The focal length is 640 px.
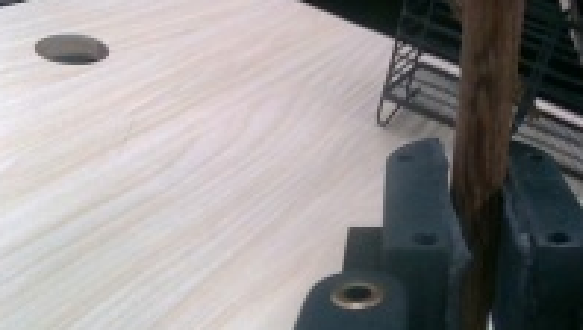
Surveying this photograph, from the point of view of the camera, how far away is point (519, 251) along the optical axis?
7.6cm

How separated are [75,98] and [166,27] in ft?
0.46

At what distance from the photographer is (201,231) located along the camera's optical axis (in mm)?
363

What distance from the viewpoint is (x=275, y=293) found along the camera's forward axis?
0.33 metres

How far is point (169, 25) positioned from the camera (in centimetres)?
57.6

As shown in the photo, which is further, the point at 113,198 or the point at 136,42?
the point at 136,42

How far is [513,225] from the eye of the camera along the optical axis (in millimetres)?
81

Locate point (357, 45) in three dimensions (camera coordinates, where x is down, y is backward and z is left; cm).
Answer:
(-11.4, -60.9, -6.5)

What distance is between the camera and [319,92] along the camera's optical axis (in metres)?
0.52

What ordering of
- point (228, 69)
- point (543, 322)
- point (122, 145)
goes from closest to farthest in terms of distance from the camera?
point (543, 322), point (122, 145), point (228, 69)

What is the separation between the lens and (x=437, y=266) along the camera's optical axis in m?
0.08

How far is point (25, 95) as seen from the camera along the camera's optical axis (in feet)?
1.47

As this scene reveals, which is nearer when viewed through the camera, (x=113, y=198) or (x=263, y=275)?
(x=263, y=275)

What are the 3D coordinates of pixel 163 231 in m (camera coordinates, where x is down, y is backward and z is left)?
(0.035, -0.359, 0.066)

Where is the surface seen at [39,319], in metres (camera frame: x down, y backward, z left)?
(0.067, -0.301, 0.107)

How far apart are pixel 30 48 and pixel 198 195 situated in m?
0.20

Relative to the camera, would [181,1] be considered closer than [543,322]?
No

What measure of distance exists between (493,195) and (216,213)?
296 millimetres

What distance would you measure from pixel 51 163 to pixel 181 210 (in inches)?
3.19

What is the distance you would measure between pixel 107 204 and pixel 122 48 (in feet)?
0.63

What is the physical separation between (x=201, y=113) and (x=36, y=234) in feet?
0.50

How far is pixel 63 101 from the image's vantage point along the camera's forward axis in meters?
0.45

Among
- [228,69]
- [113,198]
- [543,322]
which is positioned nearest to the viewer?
[543,322]
